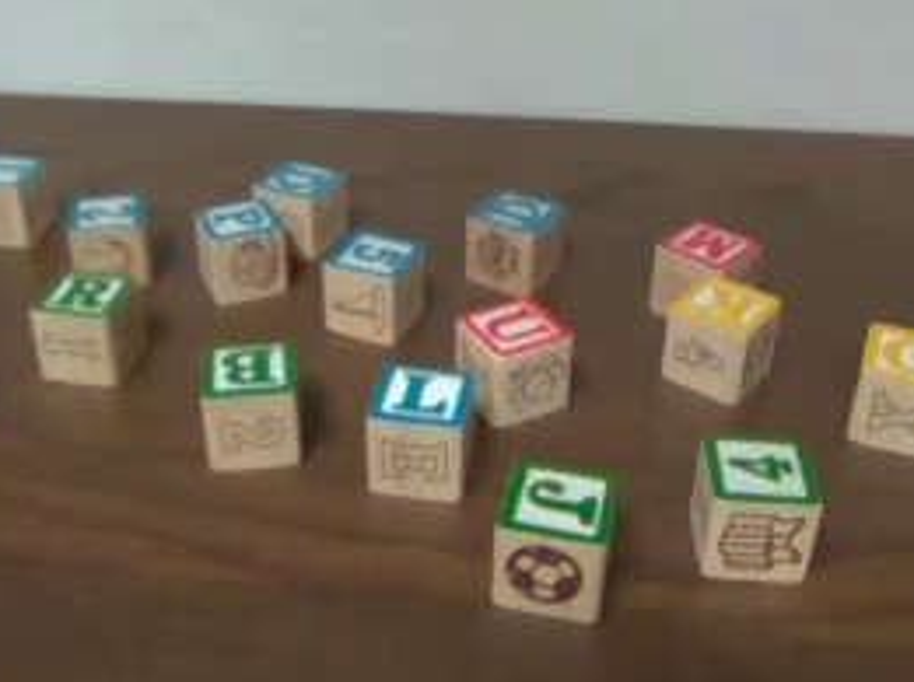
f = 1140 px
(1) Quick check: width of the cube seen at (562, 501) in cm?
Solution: 2.9 centimetres.
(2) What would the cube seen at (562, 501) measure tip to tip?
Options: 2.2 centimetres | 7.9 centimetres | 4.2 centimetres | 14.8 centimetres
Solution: 4.2 centimetres
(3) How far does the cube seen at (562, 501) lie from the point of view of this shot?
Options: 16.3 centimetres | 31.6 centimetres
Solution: 31.6 centimetres
